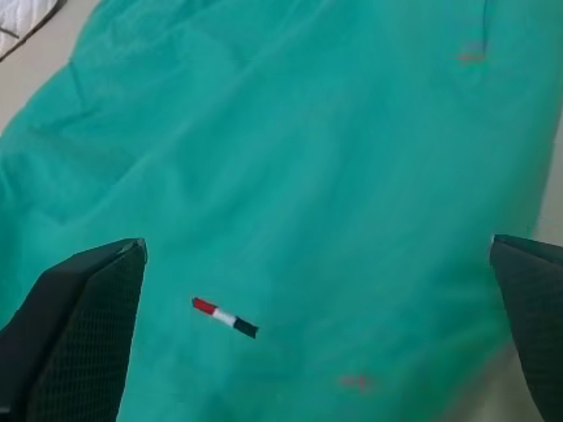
Input: For this image, determine the depth of the shorts near <303, 129>. Answer in m. Number only.
Output: 0.173
Input: distance camera the surface at <472, 4>
Answer in m. Number only.
Output: 0.169
Input: the camera and the surface at <193, 31> less than 0.2 m apart? Yes or no?
Output: No.
Input: Can you tell me whether the surface at <274, 189> or the surface at <71, 140> is closer to the camera?
Output: surface at <274, 189>
